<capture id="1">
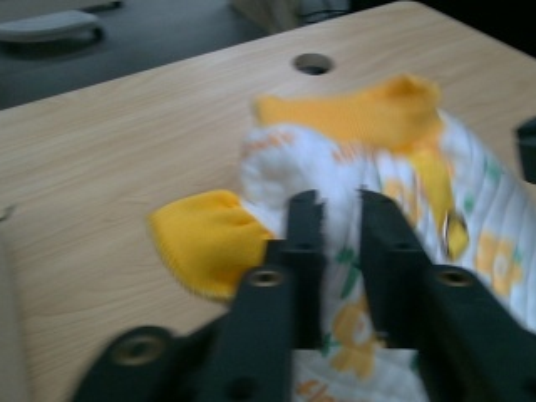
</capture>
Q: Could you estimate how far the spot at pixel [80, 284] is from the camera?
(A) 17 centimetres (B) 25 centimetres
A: B
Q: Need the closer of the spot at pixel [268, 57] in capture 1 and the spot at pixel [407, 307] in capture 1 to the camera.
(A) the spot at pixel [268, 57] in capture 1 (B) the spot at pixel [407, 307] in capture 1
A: B
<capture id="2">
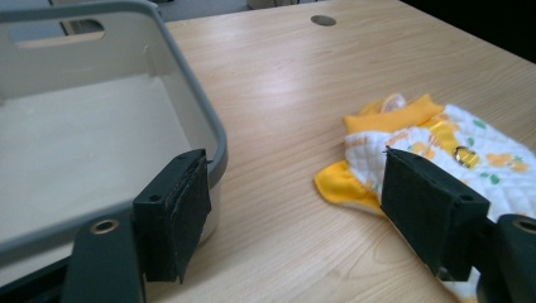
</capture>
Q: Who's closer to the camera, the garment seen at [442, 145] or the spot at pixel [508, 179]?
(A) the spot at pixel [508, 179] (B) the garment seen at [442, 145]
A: A
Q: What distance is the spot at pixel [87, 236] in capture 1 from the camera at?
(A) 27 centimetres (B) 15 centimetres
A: A
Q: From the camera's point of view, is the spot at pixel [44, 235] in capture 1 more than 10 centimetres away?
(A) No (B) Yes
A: B
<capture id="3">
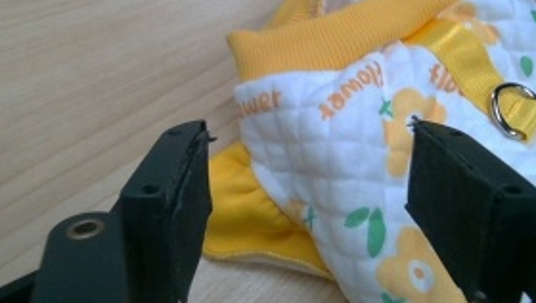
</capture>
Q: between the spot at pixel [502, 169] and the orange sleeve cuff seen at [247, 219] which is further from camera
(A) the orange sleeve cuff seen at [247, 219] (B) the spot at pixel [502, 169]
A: A
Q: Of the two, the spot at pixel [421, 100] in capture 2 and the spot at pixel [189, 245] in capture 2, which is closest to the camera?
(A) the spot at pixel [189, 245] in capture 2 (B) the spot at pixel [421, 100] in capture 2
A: A
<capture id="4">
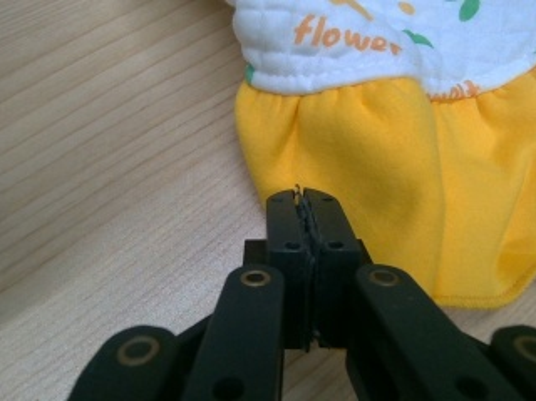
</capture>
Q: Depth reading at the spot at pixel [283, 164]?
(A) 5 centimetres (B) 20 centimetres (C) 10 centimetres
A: C
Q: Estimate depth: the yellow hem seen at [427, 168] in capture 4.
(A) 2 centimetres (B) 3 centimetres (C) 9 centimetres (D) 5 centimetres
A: C
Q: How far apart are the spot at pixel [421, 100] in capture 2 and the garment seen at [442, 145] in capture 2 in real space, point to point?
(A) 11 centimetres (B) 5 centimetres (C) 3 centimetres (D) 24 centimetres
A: B
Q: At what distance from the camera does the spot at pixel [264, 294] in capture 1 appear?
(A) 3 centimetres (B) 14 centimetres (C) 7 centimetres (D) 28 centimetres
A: C
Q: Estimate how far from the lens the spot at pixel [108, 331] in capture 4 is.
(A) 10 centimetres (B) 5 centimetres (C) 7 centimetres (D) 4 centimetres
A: A
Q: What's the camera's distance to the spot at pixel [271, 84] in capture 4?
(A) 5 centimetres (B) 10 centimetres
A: B
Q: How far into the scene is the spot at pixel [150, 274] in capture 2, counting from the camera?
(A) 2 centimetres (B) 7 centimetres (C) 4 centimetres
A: B
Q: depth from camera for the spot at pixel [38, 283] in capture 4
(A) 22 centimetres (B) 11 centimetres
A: B
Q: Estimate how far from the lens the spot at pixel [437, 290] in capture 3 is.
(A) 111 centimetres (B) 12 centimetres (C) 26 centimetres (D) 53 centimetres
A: B
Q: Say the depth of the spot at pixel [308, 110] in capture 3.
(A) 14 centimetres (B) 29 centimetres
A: A
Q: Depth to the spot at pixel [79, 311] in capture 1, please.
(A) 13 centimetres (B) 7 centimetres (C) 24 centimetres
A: C
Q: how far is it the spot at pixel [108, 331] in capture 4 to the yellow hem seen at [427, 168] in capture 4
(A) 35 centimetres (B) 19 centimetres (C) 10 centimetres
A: C
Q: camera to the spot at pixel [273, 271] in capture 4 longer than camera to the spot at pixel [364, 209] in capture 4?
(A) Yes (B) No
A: B
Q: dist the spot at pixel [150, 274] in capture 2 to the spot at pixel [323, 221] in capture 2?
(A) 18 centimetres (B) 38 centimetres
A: A
